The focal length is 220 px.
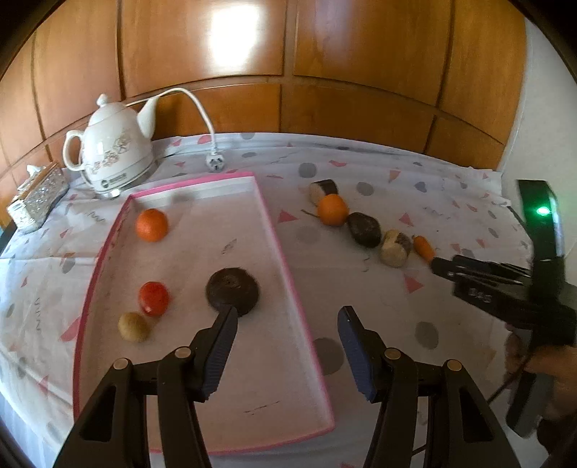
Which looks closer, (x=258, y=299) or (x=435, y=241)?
(x=258, y=299)

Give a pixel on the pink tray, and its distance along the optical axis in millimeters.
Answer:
[252, 348], 156 millimeters

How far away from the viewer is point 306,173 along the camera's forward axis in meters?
0.342

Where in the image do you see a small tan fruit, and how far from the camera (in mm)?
(133, 327), 136 mm

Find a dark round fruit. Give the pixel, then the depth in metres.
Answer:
[233,290], 0.164 metres

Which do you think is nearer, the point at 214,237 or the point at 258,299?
the point at 258,299

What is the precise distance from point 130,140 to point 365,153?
18.74 inches

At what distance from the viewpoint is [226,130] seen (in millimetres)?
429

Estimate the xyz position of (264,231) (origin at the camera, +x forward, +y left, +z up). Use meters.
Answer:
(0.246, 0.025, 0.021)

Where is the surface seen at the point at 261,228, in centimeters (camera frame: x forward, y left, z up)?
(24.9, 2.8, 2.5)

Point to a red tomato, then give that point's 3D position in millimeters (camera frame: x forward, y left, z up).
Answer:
(154,298), at (156, 108, -39)

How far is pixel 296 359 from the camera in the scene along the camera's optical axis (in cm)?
15.1

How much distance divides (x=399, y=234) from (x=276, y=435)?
22.5cm

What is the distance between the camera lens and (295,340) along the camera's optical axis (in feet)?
0.530

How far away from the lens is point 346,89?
37.4cm

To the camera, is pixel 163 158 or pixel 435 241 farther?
pixel 163 158

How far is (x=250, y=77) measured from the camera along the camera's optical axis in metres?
0.350

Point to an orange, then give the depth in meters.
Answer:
(152,225), 0.209 meters

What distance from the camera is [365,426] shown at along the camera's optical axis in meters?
0.114

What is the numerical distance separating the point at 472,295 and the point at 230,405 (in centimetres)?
19.3

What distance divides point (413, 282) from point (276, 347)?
0.164 m

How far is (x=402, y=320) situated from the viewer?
7.12 inches
